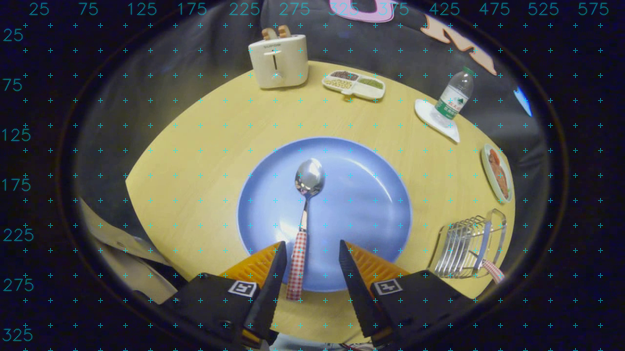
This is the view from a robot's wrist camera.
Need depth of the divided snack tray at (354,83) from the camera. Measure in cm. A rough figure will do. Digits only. 33
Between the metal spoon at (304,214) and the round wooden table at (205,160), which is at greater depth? round wooden table
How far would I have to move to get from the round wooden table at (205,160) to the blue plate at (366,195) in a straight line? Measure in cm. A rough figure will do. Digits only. 28
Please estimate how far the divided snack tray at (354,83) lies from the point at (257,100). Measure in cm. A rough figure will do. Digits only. 25
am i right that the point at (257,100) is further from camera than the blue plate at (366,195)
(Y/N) Y
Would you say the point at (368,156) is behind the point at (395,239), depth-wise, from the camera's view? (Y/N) Y
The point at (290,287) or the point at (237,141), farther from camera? point at (237,141)
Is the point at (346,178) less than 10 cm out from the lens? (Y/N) N
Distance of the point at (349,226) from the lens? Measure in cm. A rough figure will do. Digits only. 18
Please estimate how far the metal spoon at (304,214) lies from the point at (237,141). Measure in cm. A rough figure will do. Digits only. 20
